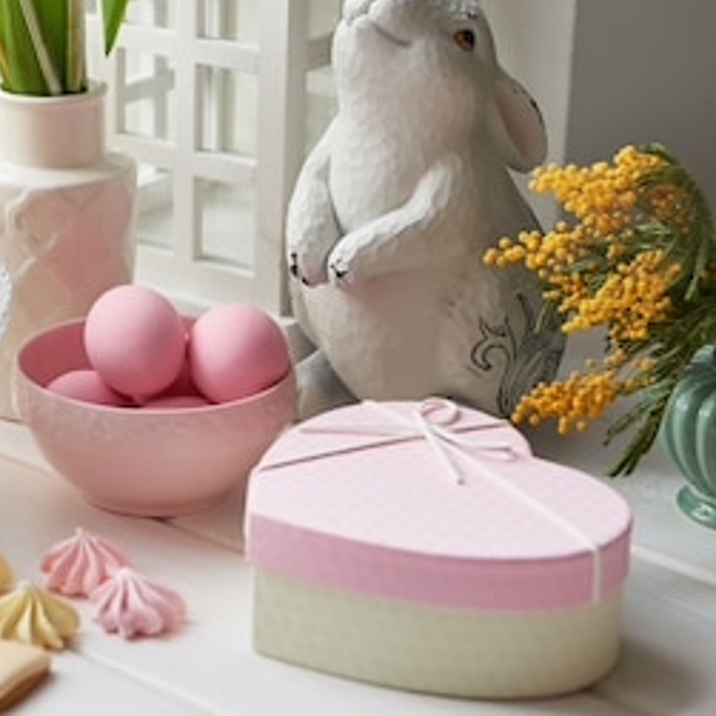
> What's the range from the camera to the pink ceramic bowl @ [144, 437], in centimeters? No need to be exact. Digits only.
153
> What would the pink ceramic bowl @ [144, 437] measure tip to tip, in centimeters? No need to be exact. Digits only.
11
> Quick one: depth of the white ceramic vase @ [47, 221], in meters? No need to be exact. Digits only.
1.64
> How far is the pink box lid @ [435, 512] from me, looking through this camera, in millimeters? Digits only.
1426
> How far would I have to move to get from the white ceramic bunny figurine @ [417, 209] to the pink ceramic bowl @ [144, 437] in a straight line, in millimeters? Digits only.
169
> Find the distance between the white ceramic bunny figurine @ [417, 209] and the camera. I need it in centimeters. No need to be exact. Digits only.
158
